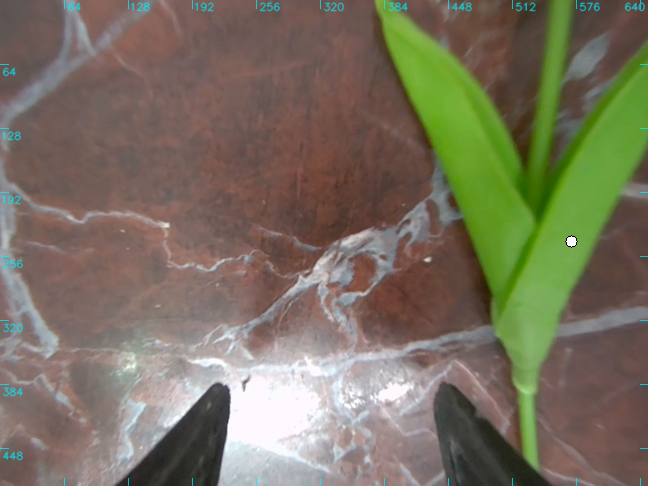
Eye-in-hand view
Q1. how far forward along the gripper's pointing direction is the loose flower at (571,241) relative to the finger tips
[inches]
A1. 0.4 inches.

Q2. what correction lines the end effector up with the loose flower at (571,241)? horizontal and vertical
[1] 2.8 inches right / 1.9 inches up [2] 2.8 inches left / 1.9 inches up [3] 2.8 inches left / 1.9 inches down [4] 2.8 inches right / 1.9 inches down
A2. 1

